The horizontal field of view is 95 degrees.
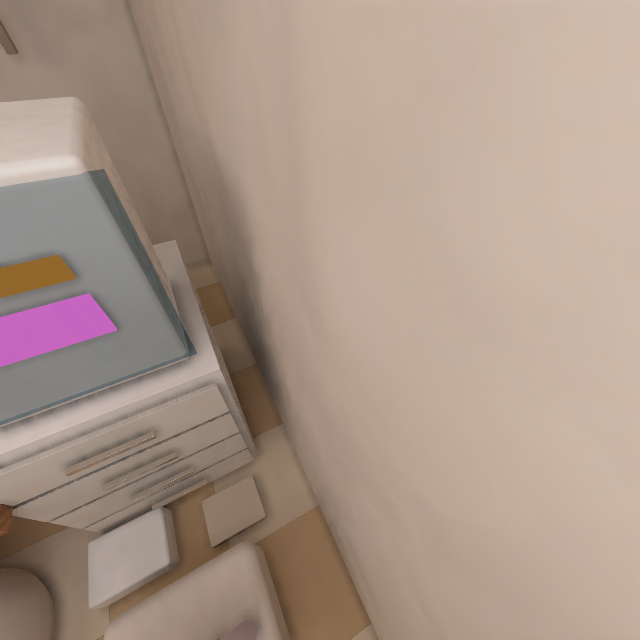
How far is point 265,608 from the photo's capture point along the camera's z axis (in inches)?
41.51

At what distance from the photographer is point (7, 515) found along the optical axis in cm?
90.5

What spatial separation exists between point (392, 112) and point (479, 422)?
24.4 centimetres

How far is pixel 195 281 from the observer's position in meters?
2.659

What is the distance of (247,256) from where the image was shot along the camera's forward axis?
37.04 inches

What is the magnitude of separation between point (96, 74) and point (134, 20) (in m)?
0.361

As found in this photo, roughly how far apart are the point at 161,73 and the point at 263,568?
2192 millimetres

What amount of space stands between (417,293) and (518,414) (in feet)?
0.372

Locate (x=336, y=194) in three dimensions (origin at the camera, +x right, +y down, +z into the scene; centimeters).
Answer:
(1.8, -13.5, 31.6)

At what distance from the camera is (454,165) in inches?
7.05

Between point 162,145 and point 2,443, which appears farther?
point 162,145

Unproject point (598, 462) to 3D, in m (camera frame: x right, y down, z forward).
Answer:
(0.154, 0.079, 0.162)

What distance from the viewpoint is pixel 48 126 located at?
1.986 ft

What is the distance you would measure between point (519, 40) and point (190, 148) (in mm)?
1504

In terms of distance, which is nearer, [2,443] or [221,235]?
[2,443]

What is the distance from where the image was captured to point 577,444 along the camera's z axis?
16.9 cm

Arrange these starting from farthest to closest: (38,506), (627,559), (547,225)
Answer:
(38,506)
(627,559)
(547,225)

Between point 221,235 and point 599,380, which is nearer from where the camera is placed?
point 599,380

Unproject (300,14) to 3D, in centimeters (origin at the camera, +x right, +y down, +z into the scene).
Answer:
(-1.8, -27.6, 26.5)

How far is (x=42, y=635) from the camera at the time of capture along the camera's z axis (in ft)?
3.814

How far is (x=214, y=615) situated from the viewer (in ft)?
3.390

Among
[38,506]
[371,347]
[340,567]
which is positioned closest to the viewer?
[371,347]

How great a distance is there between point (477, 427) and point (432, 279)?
12.7cm
